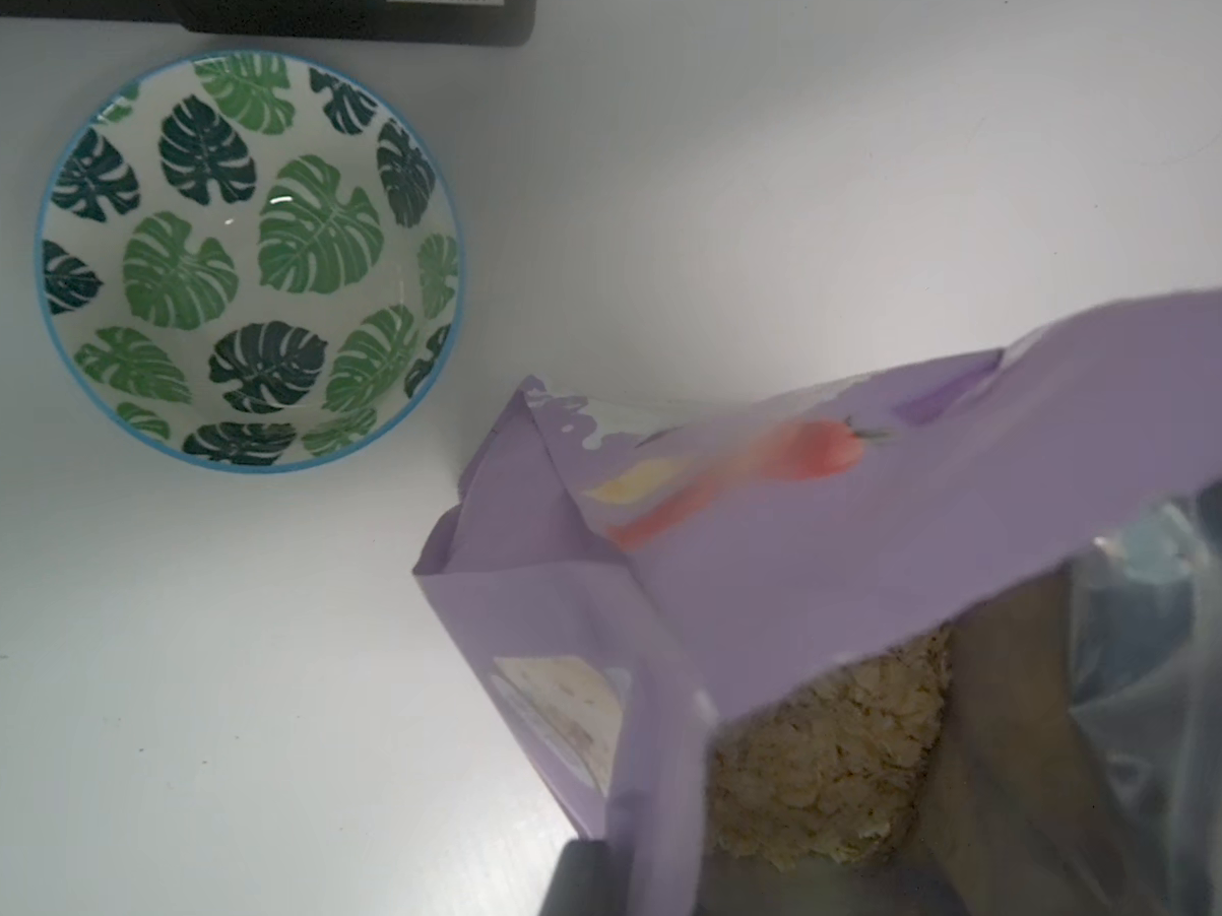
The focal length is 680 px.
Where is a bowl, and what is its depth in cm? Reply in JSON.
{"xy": [249, 241], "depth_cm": 25.0}
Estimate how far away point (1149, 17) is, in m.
0.332
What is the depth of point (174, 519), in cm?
25.1
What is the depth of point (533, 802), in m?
0.267
